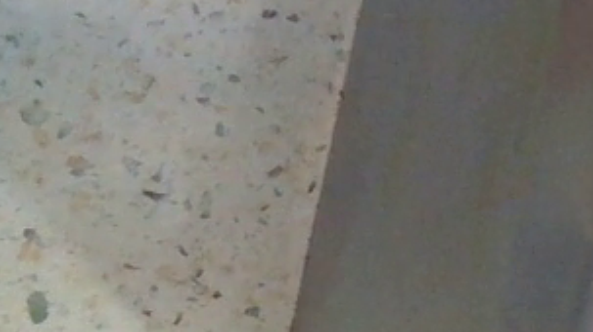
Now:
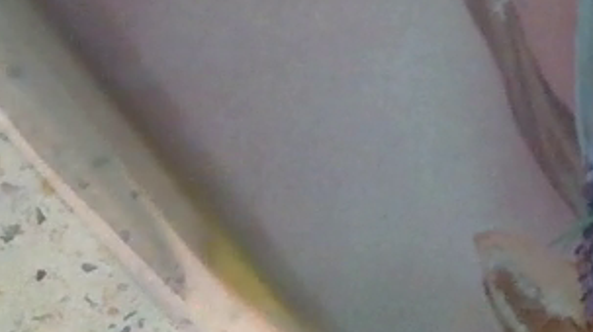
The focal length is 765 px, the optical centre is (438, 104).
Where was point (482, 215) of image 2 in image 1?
moved
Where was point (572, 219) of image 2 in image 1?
moved
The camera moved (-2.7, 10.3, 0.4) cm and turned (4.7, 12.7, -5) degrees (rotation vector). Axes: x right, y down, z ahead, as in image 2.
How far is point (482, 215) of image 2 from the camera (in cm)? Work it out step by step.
In image 1: it moved, so can't triangulate
Depth ≈ 6.2 cm
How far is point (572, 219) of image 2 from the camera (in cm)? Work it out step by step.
In image 1: it moved, so can't triangulate
Depth ≈ 6.7 cm
